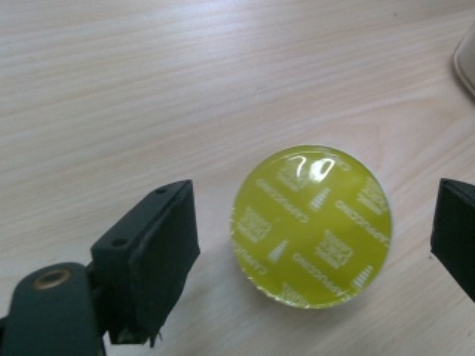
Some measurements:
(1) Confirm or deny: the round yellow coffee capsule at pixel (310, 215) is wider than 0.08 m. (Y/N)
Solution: N
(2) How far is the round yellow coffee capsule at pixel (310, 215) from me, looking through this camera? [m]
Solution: The photo places the round yellow coffee capsule at pixel (310, 215) at a depth of 0.104 m.
